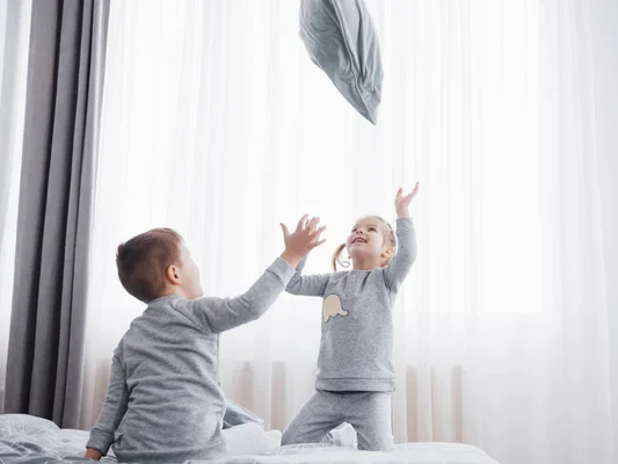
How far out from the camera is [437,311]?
8.10ft

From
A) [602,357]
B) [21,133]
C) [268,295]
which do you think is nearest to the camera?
[268,295]

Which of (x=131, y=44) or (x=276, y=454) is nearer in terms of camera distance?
(x=276, y=454)

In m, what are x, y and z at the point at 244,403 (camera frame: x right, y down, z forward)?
(-0.26, 0.70, 2.52)

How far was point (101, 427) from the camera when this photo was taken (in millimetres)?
1336

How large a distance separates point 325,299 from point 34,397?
139cm

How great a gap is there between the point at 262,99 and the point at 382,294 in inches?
48.5

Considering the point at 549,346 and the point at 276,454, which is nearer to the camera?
the point at 276,454

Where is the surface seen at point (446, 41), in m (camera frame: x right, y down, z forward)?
(0.58, -0.80, 2.59)

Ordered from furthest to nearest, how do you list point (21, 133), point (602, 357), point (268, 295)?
point (21, 133) > point (602, 357) > point (268, 295)

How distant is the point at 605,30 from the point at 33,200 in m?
2.56

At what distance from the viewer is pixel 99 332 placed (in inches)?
103

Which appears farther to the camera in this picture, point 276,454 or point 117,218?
point 117,218

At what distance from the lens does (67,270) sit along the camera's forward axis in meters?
2.58

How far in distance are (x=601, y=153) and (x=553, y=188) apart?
10.9 inches

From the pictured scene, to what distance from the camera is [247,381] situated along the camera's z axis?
253 cm

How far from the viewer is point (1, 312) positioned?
275 centimetres

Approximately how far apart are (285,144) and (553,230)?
3.80 feet

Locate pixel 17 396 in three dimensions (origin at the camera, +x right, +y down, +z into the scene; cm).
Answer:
(-118, 67, 252)

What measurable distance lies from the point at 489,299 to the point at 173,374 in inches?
61.6

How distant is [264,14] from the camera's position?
2.72 meters

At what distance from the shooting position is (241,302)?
52.6 inches

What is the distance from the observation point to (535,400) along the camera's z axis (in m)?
2.40
